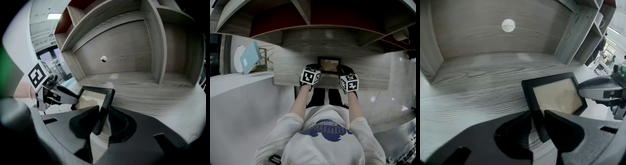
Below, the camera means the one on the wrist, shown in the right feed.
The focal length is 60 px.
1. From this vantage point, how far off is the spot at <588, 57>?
The depth is 32.4 cm.
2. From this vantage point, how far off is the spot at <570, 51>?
The depth is 25.9 cm.
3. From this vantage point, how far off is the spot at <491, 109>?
The depth is 13.3 cm.
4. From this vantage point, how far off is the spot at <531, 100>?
The depth is 11.0 cm.
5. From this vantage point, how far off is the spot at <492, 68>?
The depth is 20.9 cm.
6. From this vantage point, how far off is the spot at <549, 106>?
The depth is 11.1 cm.
